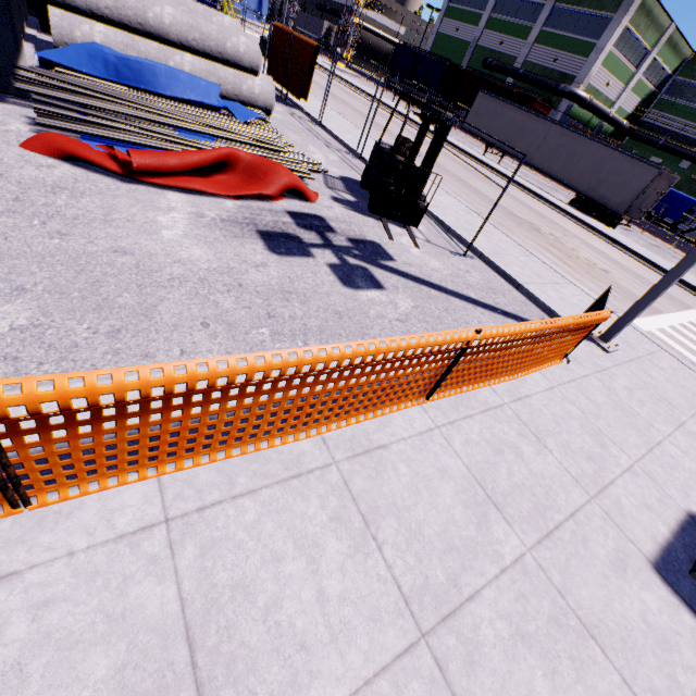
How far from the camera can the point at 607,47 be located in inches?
1294

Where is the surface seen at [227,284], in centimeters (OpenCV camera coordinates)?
(-151, -80, 436)

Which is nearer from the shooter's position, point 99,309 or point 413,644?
point 413,644

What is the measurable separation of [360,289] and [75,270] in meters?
3.52

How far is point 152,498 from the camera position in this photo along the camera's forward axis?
2236 millimetres

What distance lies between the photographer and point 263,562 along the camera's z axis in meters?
2.19

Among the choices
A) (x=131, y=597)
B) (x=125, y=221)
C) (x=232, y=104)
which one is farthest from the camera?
(x=232, y=104)

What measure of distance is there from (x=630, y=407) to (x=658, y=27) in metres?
51.0

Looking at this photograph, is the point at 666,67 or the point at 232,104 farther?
the point at 666,67

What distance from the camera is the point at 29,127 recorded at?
555 centimetres

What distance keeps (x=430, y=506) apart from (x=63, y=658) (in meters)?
2.38

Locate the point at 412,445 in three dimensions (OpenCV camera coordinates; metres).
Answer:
(0.61, 0.92, 3.30)

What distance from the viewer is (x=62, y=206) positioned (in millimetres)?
4371

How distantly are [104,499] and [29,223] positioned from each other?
3.62 metres

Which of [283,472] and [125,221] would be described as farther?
[125,221]

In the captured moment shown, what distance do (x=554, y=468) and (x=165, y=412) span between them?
12.5 feet

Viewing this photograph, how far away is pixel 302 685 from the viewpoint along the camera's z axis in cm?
184

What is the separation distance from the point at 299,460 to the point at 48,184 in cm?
505

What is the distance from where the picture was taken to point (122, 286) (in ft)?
12.2

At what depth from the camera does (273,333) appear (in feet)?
13.1

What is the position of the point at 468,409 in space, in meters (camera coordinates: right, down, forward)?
(1.37, 0.70, 3.96)

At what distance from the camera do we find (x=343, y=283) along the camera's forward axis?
5367 millimetres

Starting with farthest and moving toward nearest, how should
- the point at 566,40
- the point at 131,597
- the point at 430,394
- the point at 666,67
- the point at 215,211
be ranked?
the point at 666,67, the point at 566,40, the point at 215,211, the point at 430,394, the point at 131,597
